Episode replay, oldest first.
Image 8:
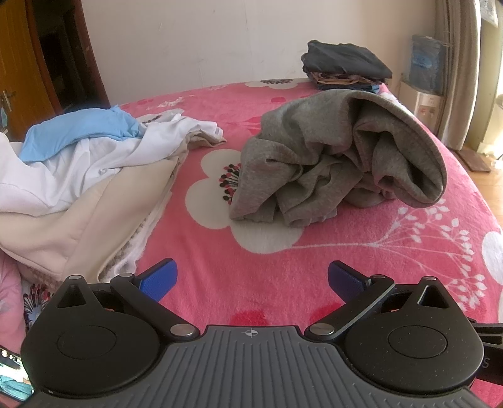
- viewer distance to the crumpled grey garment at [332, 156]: 30 centimeters
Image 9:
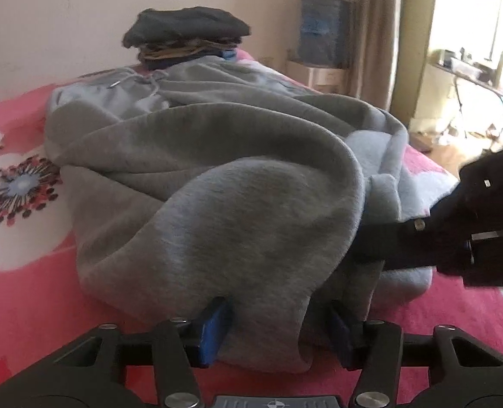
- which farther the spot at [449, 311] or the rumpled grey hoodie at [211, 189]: The spot at [449, 311]
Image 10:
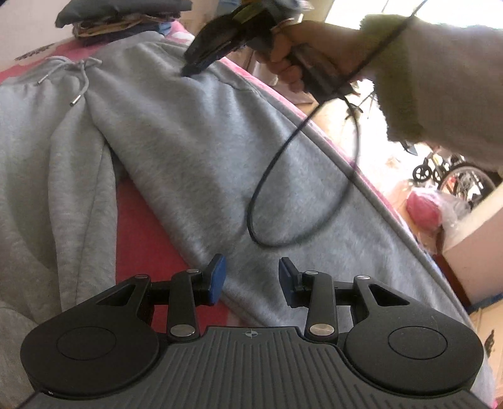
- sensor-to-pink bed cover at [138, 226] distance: 17 centimeters
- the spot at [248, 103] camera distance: 26 centimeters
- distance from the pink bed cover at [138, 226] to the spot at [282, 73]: 20 centimeters
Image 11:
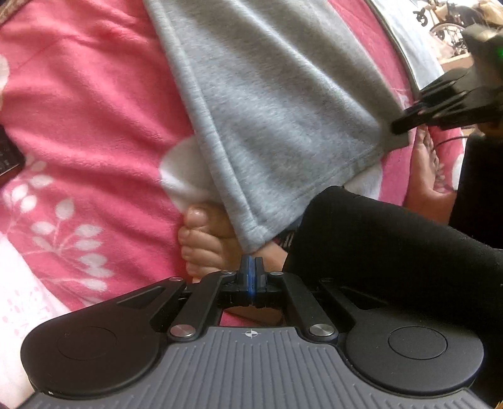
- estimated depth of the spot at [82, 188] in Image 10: 14 centimeters
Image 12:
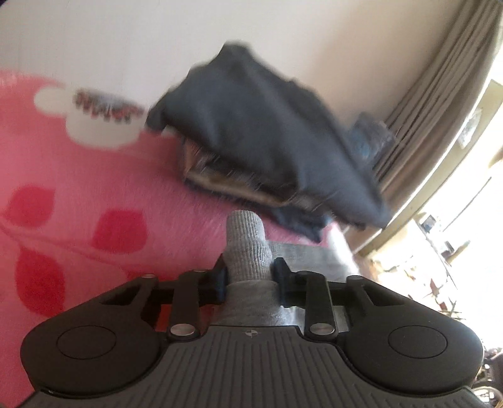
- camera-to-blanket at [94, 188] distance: 13 centimeters
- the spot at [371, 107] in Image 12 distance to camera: 115 centimeters
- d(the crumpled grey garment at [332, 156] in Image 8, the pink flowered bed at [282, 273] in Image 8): 17 centimeters
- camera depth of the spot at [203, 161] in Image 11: 17 centimeters
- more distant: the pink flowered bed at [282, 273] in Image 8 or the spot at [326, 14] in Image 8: The spot at [326, 14] in Image 8
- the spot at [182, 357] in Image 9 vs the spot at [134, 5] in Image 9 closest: The spot at [182, 357] in Image 9
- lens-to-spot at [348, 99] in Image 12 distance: 112 centimeters
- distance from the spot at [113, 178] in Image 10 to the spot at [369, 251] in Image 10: 23 centimeters
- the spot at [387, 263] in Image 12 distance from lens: 156 centimeters
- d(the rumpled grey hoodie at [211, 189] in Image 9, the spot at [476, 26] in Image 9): 221 centimeters
